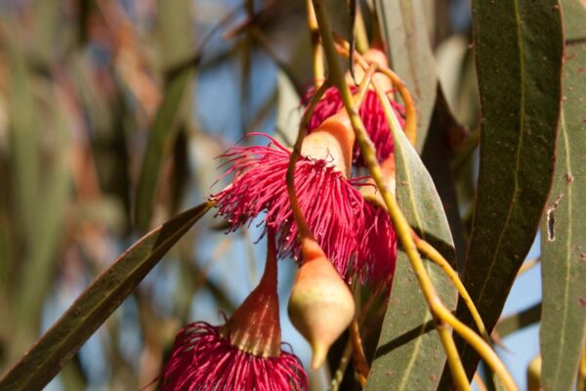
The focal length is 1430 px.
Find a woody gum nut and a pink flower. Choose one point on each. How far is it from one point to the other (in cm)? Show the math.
Woody gum nut: pixel (319, 305), depth ~ 22.4 cm
Pink flower: pixel (317, 204), depth ~ 27.2 cm
Offset in the image plane ~ 1.5 cm
Depth offset = 27.2 - 22.4 = 4.8 cm
Straight-line distance = sqrt(offset in the image plane**2 + depth offset**2) = sqrt(1.5**2 + 4.8**2) = 5.0 cm
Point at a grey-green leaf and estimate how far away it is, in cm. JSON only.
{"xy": [158, 146], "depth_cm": 40.1}
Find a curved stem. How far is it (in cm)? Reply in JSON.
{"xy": [293, 160], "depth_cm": 24.9}
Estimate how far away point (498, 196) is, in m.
0.263
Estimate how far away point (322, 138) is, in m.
0.276
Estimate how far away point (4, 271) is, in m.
0.511
